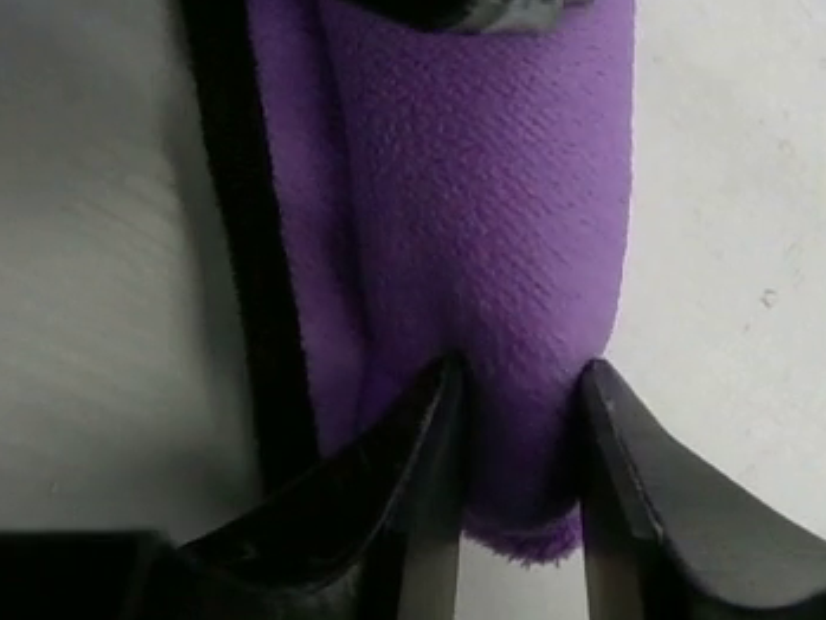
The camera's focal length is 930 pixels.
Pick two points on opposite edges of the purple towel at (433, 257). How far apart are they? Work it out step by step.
Actual size ≈ 5.4 cm
Edge pixels: (295, 280), (625, 227)
Size in pixels = √((625 − 295)² + (280 − 227)²) = 334 px
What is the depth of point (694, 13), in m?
0.204
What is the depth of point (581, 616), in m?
0.192
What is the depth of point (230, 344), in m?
0.152
